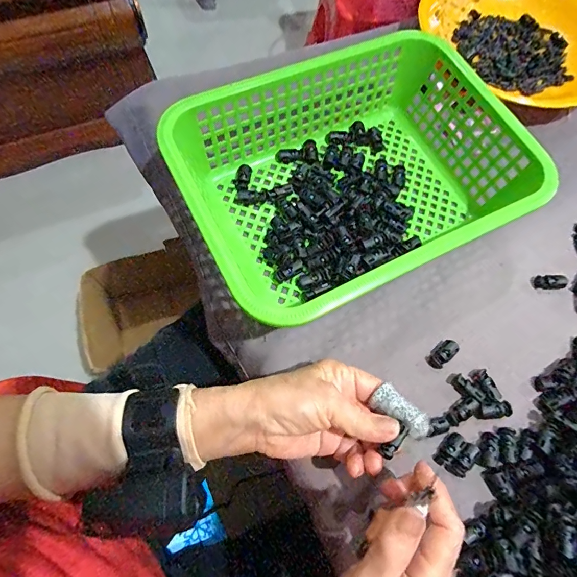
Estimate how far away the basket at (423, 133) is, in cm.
35.9
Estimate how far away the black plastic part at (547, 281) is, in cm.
37.7
